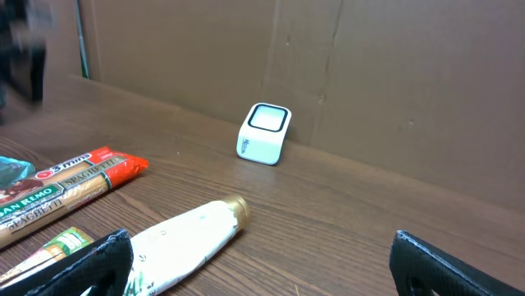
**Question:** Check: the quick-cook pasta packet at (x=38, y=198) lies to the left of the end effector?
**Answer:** yes

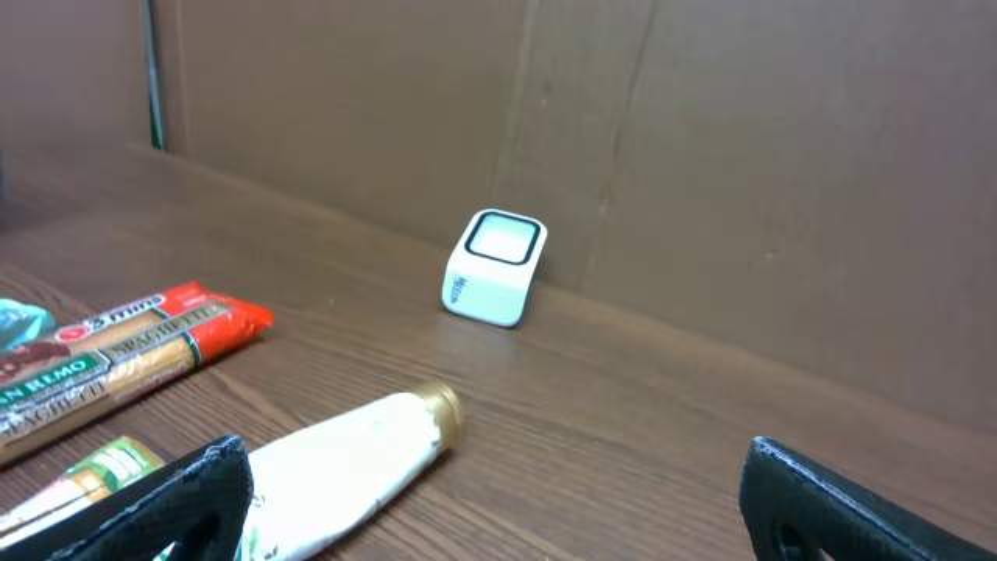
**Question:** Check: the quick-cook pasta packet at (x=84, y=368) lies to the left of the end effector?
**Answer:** yes

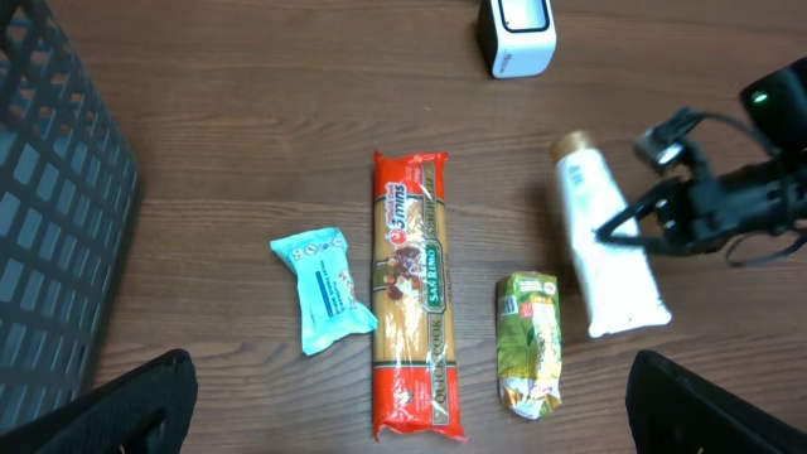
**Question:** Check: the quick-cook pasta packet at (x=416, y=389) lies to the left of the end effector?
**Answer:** no

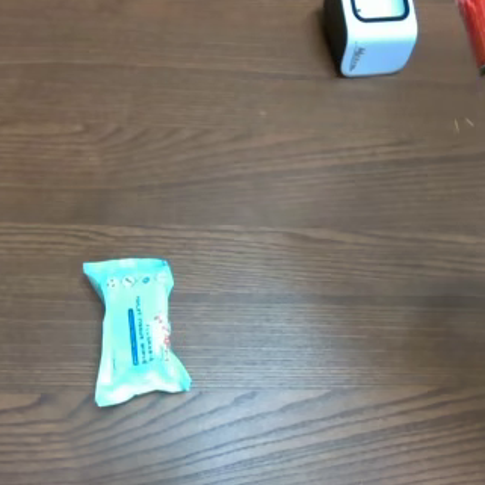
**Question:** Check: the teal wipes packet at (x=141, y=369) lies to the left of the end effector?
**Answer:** yes

